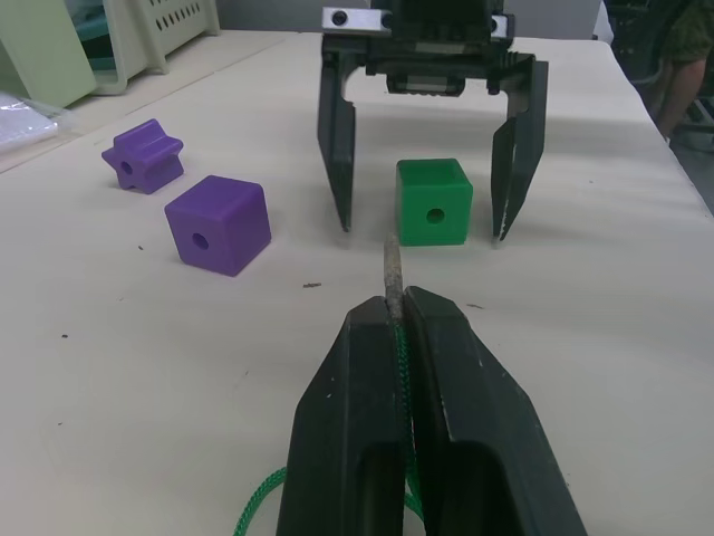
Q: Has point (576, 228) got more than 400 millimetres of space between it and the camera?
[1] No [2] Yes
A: 1
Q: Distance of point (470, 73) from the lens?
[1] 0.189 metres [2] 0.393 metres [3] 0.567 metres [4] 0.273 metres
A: 1
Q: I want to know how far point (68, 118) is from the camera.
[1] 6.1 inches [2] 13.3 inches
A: 2
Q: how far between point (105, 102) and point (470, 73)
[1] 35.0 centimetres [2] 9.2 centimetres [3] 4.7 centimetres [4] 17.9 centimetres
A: 1
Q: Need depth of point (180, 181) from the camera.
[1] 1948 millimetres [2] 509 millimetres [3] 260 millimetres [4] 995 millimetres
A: 3
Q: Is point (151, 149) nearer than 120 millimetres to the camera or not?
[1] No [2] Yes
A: 1
